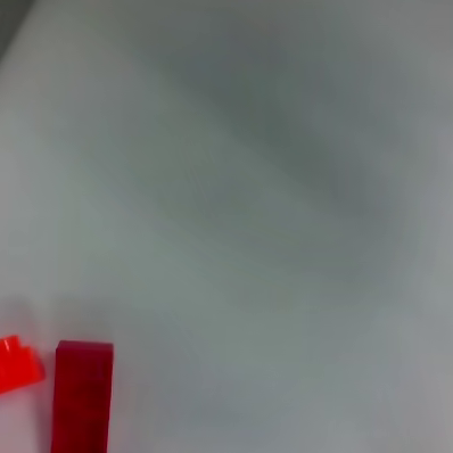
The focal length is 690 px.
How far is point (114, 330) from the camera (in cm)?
19.7
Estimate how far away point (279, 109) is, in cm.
20.7
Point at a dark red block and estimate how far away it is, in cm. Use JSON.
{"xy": [83, 364], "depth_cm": 18.8}
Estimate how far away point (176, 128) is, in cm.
20.5
